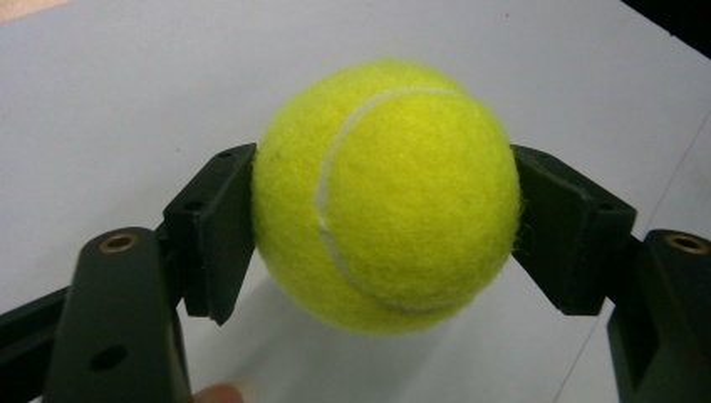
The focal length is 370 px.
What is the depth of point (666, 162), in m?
0.226
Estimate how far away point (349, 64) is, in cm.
21.1
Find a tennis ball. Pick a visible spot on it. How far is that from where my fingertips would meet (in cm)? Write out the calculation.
Where the fingertips would meet: at (371, 185), depth: about 10.8 cm
Tennis ball: at (386, 178), depth: about 7.9 cm
Forward = object depth - fingertip depth = 7.9 - 10.8 = -2.9 cm
Right of the fingertips: about 0.2 cm
Down from the fingertips: about 0.0 cm
Total distance = sqrt(forward^2 + right^2 + down^2) = sqrt((-2.9)^2 + 0.2^2 + 0.0^2) = 2.9 cm
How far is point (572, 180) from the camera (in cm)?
8.6
